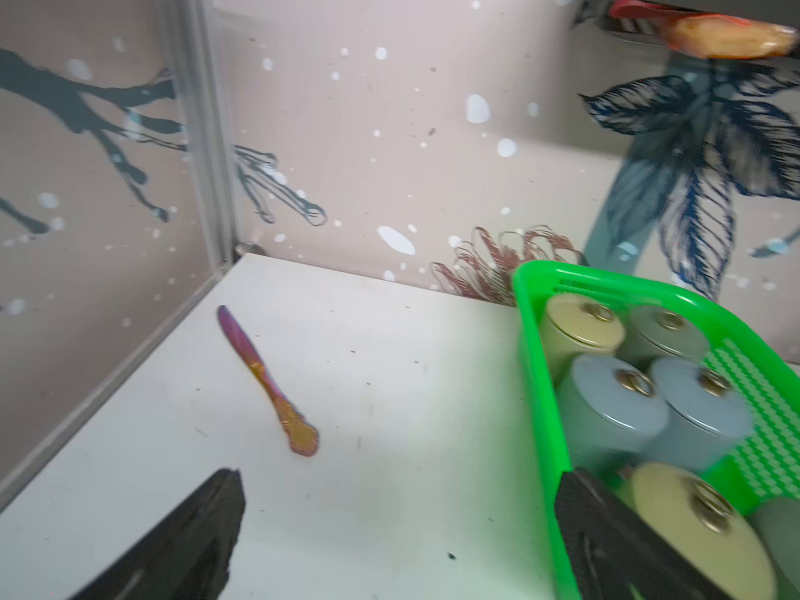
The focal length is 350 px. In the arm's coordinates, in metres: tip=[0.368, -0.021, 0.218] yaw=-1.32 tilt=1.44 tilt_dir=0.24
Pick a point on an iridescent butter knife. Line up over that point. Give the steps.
Iridescent butter knife: at (267, 378)
Where the gripper would land: below the image
Gap right in the image ≈ -0.113 m
Gap up in the image ≈ 0.198 m
Image right, in the arm's axes = (cos(yaw), sin(yaw)) = (cos(-1.32), sin(-1.32)) = (0.248, -0.969)
Image up, in the arm's axes = (-sin(yaw), cos(yaw)) = (0.969, 0.248)
Move = gap right × image right + gap up × image up = -0.113 × (0.248, -0.969) + 0.198 × (0.969, 0.248) = (0.164, 0.159) m
New position = tip + move = (0.368, -0.021) + (0.164, 0.159) = (0.532, 0.138) m
Distance to move = √(0.164² + 0.159²) = 0.228 m
Lined up before moving (within 0.02 m)? 0.228 ≥ 0.02, so no
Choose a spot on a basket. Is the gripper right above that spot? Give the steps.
Basket: at (534, 326)
Where the gripper would land: below the image
Gap right in the image ≈ 0.146 m
Gap up in the image ≈ 0.209 m
Image right, in the arm's axes = (cos(yaw), sin(yaw)) = (cos(-1.32), sin(-1.32)) = (0.248, -0.969)
Image up, in the arm's axes = (-sin(yaw), cos(yaw)) = (0.969, 0.248)
Move = gap right × image right + gap up × image up = 0.146 × (0.248, -0.969) + 0.209 × (0.969, 0.248) = (0.239, -0.090) m
New position = tip + move = (0.368, -0.021) + (0.239, -0.090) = (0.607, -0.111) m
Distance to move = √(0.239² + (-0.090)²) = 0.255 m
Lined up (within 0.02 m)? 0.255 ≥ 0.02, so no
